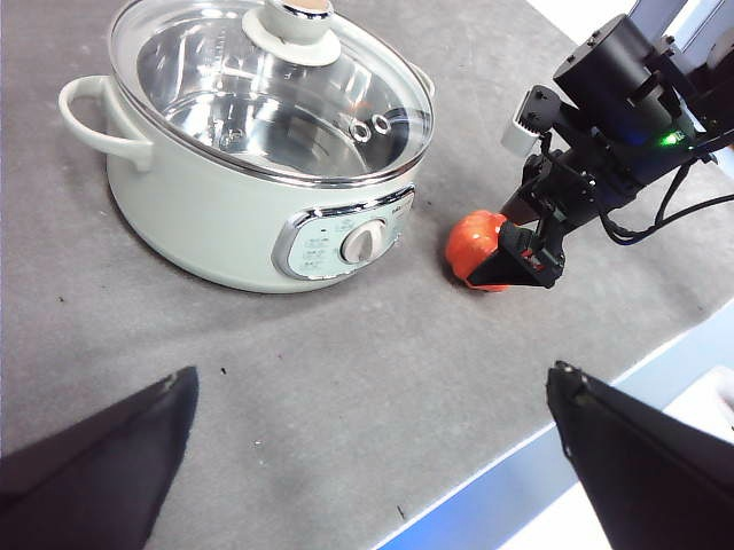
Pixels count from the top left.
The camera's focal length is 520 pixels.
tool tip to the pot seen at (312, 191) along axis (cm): 22
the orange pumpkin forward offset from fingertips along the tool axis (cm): 35
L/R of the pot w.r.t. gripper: left
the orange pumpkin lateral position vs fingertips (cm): right by 9
